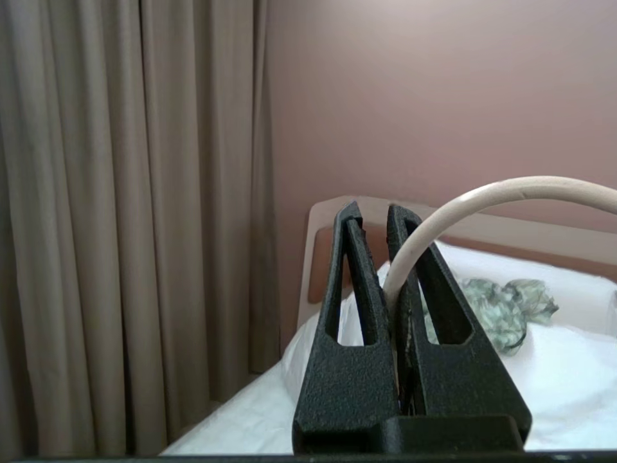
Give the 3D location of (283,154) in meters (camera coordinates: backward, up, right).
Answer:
(-2.054, 0.379, -0.118)

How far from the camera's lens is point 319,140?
6.374 ft

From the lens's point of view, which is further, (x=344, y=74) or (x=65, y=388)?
(x=344, y=74)

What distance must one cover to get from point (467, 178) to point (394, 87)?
493 millimetres

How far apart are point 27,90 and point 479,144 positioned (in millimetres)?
1516

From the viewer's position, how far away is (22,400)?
151.5 cm

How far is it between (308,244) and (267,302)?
0.684m

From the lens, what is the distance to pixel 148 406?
169.7cm

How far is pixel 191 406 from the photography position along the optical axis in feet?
6.256

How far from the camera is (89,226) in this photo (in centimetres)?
150.3

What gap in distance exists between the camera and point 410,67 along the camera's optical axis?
5.512ft

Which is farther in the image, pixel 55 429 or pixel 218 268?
pixel 218 268

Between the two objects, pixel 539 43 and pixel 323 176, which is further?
pixel 323 176

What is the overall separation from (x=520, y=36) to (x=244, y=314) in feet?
5.567

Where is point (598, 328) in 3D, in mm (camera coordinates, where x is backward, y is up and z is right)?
(-1238, -311, 932)

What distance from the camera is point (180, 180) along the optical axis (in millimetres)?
1755

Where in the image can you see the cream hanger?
(553, 192)

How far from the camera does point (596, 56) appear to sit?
134.3 centimetres
